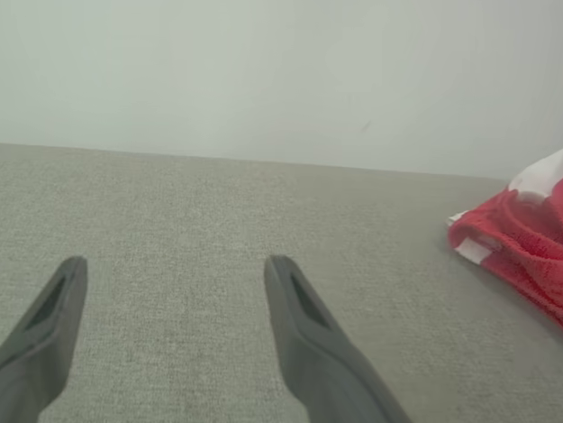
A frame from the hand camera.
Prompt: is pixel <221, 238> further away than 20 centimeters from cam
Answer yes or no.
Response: Yes.

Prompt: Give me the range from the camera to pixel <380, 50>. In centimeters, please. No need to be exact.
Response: ~62 centimeters.

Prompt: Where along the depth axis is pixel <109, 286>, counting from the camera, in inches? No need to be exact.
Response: ~9 inches.

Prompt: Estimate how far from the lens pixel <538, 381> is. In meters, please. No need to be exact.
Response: ~0.25 meters.

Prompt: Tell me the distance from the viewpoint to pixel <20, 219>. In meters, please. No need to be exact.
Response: ~0.28 meters.

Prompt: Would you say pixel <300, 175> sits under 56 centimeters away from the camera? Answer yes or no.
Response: Yes.

